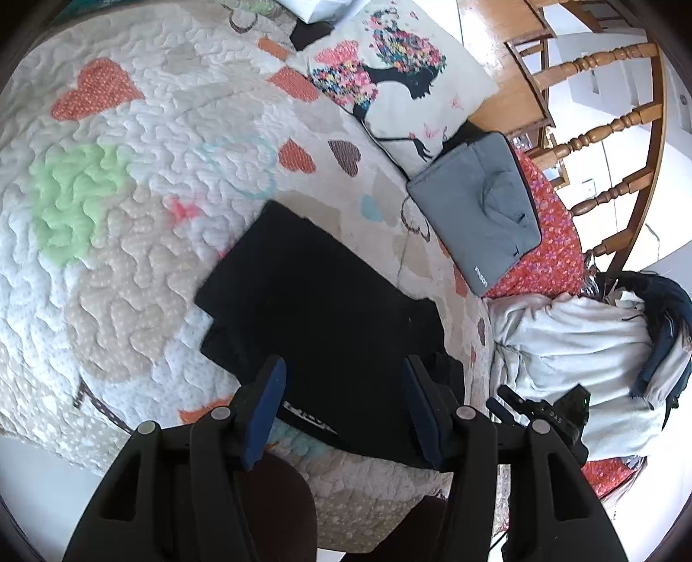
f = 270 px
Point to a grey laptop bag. (476, 221)
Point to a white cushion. (402, 87)
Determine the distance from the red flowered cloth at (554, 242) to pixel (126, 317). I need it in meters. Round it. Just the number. 0.92
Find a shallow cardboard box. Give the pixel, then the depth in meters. shallow cardboard box not found
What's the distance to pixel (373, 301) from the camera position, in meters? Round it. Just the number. 0.29
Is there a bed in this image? yes
